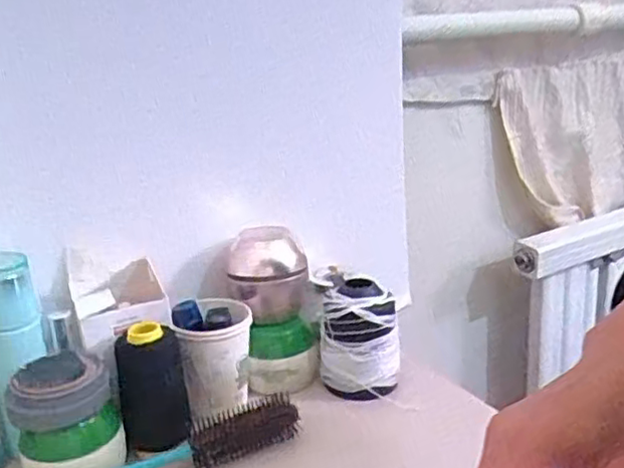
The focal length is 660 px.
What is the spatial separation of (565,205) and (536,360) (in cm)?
23.6

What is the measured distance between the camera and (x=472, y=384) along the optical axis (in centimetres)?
102.5

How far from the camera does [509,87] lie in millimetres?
909

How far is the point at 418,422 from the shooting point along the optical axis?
0.583 m

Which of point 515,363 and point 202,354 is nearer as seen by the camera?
point 202,354

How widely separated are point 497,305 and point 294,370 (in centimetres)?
51.0

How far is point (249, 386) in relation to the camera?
0.615 metres

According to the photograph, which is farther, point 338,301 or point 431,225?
point 431,225

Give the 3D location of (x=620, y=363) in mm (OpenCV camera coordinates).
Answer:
(153, 64, 333)

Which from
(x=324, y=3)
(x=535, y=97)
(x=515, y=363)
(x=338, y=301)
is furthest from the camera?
(x=515, y=363)

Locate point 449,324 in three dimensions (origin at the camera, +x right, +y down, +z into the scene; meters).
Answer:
(0.207, 0.137, 1.005)

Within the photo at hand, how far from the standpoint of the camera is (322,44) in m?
0.545

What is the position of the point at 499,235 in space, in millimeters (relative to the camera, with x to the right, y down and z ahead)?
(280, 2, 997)

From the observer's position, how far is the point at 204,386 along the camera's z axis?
0.583 m

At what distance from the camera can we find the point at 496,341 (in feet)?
3.387

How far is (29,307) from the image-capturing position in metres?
0.521

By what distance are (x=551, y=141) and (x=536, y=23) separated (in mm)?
169

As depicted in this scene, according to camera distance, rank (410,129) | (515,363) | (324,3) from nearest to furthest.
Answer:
(324,3)
(410,129)
(515,363)

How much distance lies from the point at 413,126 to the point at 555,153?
10.27 inches

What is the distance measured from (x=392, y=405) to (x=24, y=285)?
0.328 metres

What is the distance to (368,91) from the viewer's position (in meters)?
0.679

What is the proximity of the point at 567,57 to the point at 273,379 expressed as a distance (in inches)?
25.12

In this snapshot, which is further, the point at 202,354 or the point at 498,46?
the point at 498,46
